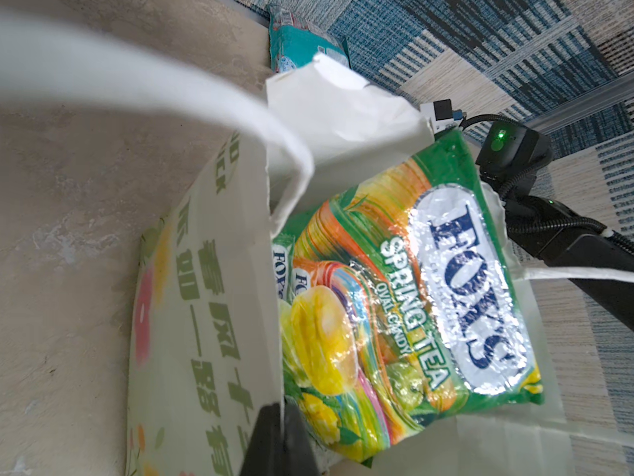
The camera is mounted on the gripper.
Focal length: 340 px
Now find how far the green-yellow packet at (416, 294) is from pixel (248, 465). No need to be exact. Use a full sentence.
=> Pixel (248, 465) and the green-yellow packet at (416, 294) are 5 inches apart.
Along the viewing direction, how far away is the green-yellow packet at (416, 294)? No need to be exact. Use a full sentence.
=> The camera sees the green-yellow packet at (416, 294) at a depth of 7 inches.
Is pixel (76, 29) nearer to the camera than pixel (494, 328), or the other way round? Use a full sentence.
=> Out of pixel (494, 328) and pixel (76, 29), closest to the camera is pixel (494, 328).
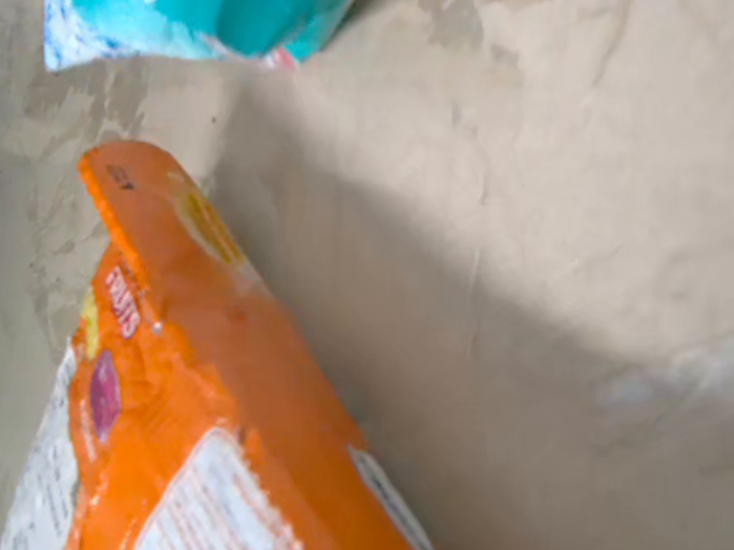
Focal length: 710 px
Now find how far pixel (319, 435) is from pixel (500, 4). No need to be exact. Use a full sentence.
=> Pixel (500, 4) and pixel (319, 435) are 3 inches apart.
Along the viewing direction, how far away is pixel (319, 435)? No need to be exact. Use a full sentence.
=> The camera sees pixel (319, 435) at a depth of 4 inches.
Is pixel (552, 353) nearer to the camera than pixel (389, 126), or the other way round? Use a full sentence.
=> Out of pixel (389, 126) and pixel (552, 353), closest to the camera is pixel (552, 353).
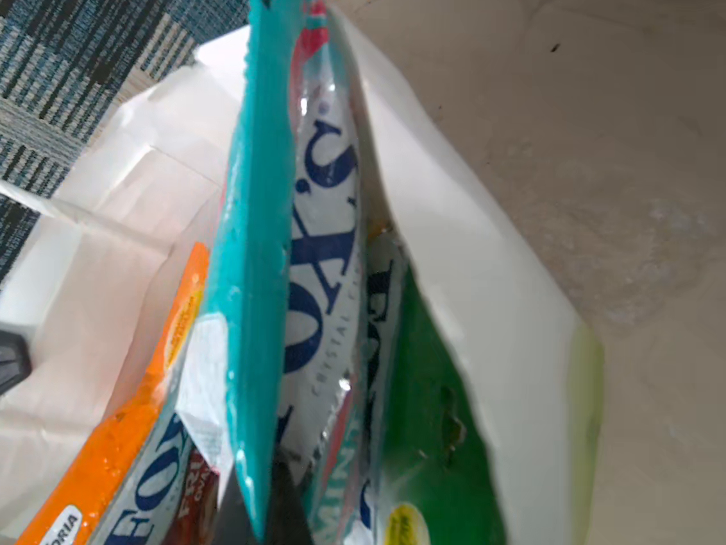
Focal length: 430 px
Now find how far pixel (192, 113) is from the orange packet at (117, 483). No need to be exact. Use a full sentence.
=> The orange packet at (117, 483) and pixel (192, 113) are 5 inches apart.
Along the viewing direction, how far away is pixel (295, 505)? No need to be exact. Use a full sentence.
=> The camera sees pixel (295, 505) at a depth of 3 inches.
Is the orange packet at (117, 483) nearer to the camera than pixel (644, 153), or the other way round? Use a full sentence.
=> Out of pixel (644, 153) and the orange packet at (117, 483), closest to the camera is the orange packet at (117, 483).
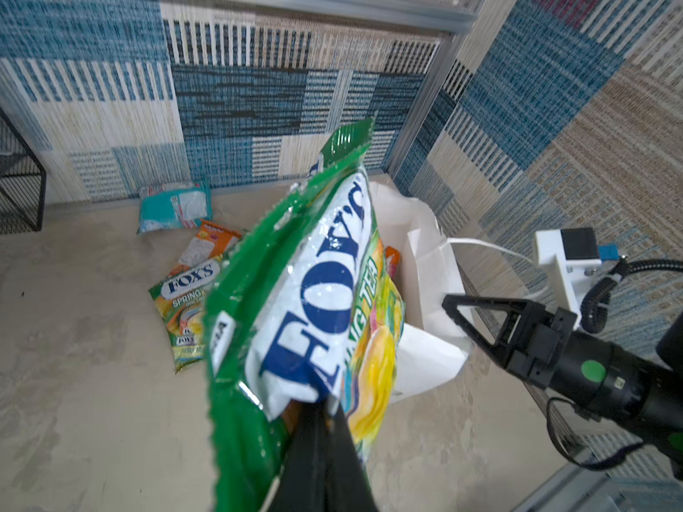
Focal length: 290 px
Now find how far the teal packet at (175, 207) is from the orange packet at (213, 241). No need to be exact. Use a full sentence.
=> The orange packet at (213, 241) and the teal packet at (175, 207) are 4 inches apart.
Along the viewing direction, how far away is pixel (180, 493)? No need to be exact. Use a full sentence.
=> The camera sees pixel (180, 493) at a depth of 15 inches.
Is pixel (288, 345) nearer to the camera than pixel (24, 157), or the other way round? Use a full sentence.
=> Out of pixel (24, 157) and pixel (288, 345), closest to the camera is pixel (288, 345).
